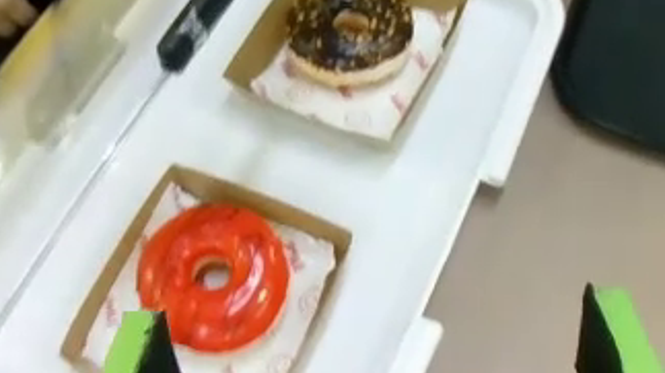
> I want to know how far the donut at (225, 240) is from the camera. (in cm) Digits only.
43.6
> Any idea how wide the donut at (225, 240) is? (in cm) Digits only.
9.0
